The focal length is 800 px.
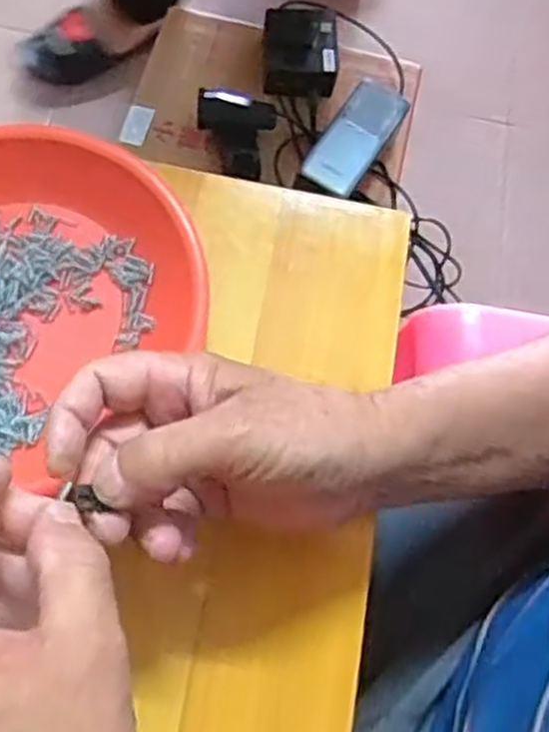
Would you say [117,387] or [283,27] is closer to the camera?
[117,387]

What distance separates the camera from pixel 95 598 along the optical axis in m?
0.276

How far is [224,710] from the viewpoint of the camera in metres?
0.401

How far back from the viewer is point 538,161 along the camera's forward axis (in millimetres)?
1152

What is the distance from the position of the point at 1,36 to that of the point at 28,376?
2.762 ft

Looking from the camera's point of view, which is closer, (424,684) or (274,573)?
(274,573)

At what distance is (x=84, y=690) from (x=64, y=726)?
0.033ft

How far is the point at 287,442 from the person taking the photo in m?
0.318

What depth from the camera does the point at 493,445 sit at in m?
0.369

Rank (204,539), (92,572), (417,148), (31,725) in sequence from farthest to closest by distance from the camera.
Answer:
(417,148) > (204,539) > (92,572) > (31,725)

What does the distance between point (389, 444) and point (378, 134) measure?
463mm

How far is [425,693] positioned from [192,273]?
24.7cm

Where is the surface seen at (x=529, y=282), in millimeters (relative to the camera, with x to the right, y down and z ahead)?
(372, -130, 1198)

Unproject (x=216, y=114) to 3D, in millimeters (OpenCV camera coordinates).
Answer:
(-55, -237, 724)

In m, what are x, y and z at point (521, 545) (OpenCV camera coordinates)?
(0.137, 0.096, 0.485)

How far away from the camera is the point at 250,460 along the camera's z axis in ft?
1.033

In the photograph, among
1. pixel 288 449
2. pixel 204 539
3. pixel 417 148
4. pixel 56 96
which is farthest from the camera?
pixel 417 148

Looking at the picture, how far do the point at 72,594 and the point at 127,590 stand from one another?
0.123 metres

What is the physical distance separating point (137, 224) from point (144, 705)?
22.9 centimetres

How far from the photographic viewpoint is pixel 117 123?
40.85 inches

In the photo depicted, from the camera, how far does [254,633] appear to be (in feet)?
1.331

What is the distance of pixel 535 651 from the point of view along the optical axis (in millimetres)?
393
